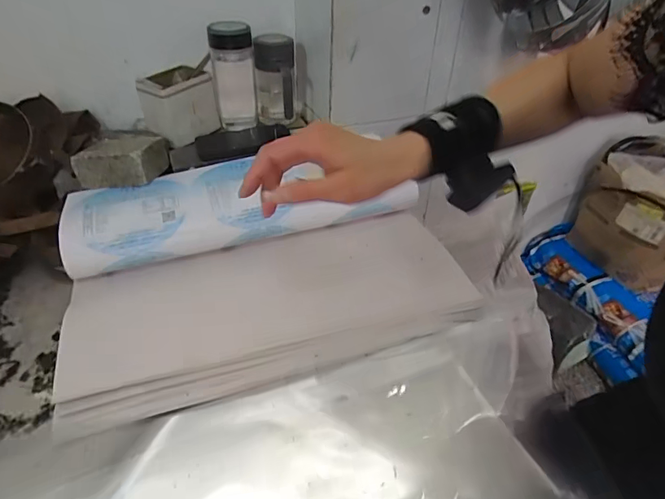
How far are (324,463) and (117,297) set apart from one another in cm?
33.1

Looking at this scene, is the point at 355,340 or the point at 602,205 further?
the point at 602,205

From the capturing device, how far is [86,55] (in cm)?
71.5

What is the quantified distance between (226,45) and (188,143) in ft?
0.59

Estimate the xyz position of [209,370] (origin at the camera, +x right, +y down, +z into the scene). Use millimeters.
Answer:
(-129, 127, 452)

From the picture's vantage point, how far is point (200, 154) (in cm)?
74.8

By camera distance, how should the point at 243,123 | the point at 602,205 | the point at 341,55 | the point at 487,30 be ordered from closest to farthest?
the point at 341,55 → the point at 487,30 → the point at 243,123 → the point at 602,205

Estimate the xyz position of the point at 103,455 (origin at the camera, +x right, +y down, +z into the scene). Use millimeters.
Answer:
(-200, 180, 377)

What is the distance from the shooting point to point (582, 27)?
658 millimetres

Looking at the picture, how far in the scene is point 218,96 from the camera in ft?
2.73

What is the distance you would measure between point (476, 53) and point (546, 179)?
0.69 m

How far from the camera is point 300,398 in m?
0.41

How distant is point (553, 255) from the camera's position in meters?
1.50

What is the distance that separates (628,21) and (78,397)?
0.53 metres

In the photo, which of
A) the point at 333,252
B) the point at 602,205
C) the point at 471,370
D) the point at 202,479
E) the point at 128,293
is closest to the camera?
the point at 202,479

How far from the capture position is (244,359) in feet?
1.52

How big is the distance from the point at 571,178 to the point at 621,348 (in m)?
0.54

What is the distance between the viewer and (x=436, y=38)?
0.77 meters

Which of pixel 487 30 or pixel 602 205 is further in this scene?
pixel 602 205

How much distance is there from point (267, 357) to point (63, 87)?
0.63m

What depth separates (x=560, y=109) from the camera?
411 mm

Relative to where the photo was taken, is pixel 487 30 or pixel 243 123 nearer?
pixel 487 30

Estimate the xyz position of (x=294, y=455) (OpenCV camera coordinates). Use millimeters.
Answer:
(-32, 176, 370)
